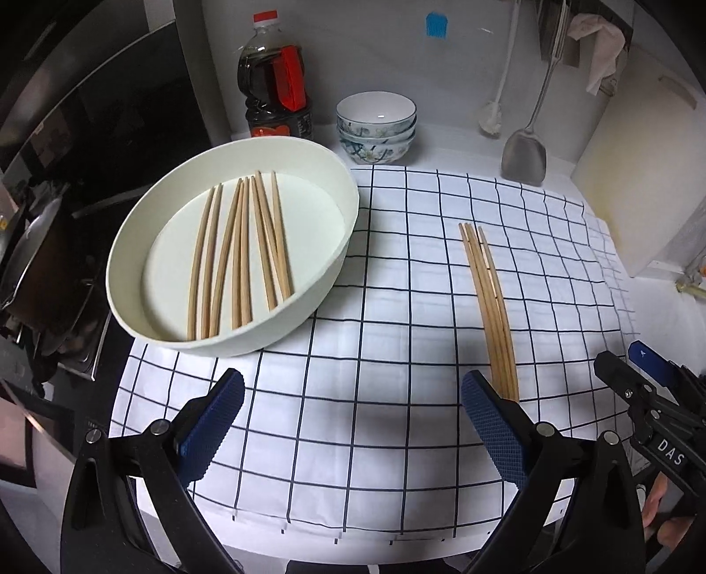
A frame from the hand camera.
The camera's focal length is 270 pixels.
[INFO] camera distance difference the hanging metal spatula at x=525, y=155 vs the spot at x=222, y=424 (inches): 9.7
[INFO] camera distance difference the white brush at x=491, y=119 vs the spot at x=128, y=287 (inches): 4.9
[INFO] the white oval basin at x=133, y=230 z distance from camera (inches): 9.8
